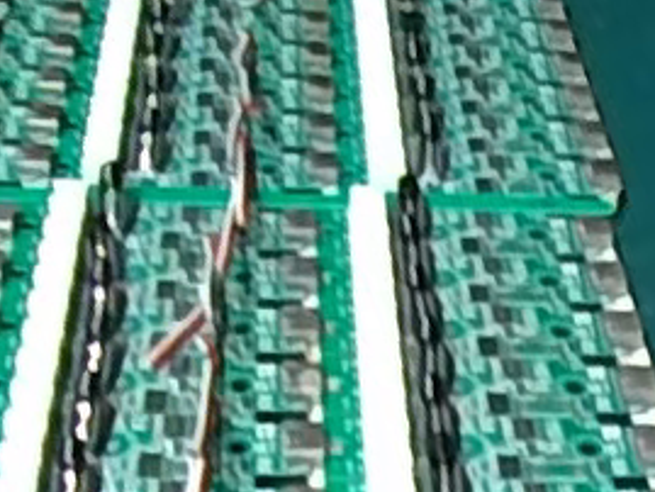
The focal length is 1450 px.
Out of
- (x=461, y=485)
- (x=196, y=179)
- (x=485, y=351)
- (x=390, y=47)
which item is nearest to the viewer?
(x=461, y=485)

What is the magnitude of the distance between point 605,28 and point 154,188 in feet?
0.46

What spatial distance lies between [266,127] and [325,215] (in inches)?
1.39

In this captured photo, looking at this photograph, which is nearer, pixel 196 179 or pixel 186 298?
pixel 186 298

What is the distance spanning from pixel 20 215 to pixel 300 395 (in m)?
0.08

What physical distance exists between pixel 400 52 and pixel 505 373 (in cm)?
11.5

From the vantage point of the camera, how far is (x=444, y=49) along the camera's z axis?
0.37 meters

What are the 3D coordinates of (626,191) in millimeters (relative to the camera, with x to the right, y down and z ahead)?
(68, -12, 329)

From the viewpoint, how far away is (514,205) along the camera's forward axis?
31.9 cm

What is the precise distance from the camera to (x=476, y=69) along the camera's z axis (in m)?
0.36

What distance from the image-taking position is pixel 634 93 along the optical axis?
36.3 cm

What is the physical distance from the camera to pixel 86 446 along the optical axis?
0.835ft

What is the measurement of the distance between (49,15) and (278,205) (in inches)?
3.79

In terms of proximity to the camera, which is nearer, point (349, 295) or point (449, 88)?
point (349, 295)

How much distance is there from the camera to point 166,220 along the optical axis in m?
0.31

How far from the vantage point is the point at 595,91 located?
1.181 feet

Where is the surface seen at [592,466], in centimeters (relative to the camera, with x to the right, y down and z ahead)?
(4.8, 4.0, 25.9)

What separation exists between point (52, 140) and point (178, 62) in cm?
4.4

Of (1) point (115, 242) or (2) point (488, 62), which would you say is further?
(2) point (488, 62)

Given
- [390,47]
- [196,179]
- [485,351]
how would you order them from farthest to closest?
[390,47], [196,179], [485,351]

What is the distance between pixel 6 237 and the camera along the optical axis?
0.30 m

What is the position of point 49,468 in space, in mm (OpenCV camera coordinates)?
(-47, 38, 248)

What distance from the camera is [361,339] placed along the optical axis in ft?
0.92
